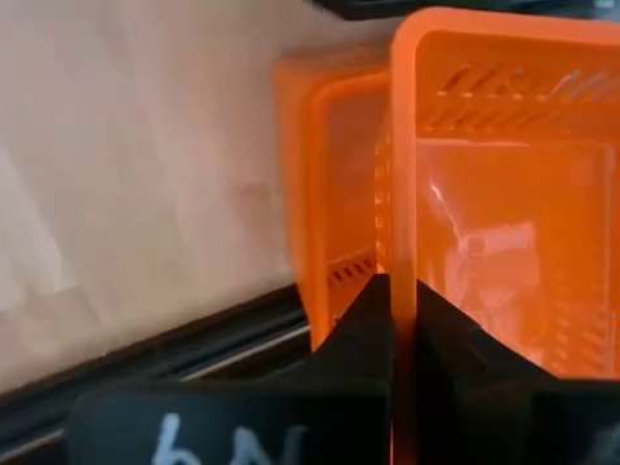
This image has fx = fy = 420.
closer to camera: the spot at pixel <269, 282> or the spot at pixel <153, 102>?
The spot at pixel <153, 102>
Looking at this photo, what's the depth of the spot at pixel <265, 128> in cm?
17.7 cm
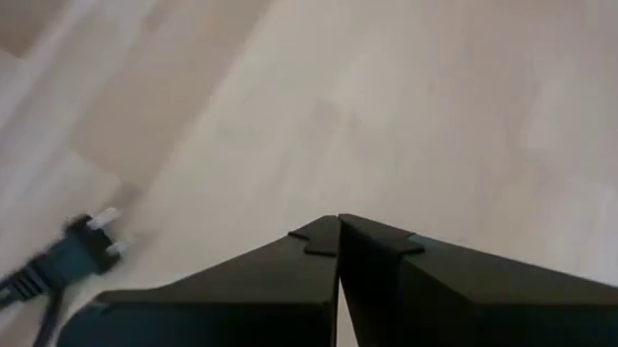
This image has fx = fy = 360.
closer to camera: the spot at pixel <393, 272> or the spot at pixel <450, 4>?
The spot at pixel <393, 272>
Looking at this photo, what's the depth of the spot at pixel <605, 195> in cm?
16.9 cm
